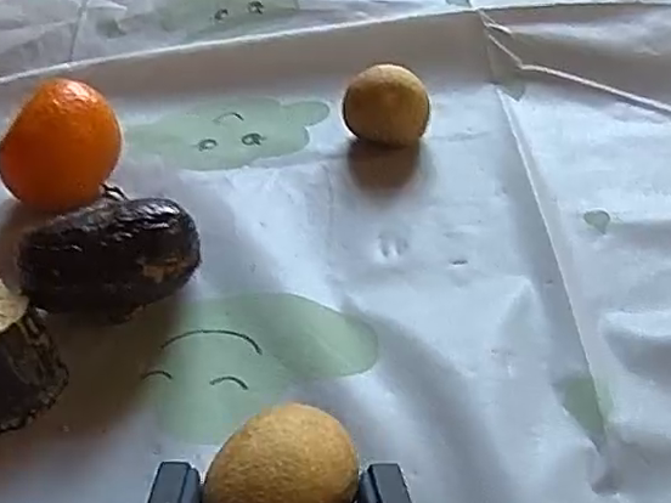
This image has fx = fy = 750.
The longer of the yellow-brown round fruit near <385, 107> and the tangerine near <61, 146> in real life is the tangerine.
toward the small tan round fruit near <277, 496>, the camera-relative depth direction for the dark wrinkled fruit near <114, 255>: closer
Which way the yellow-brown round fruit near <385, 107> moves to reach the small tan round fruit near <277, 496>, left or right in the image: left.
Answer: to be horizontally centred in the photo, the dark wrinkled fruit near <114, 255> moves right.
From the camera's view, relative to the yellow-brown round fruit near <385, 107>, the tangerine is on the left.
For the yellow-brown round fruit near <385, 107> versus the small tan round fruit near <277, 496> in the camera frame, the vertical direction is up.
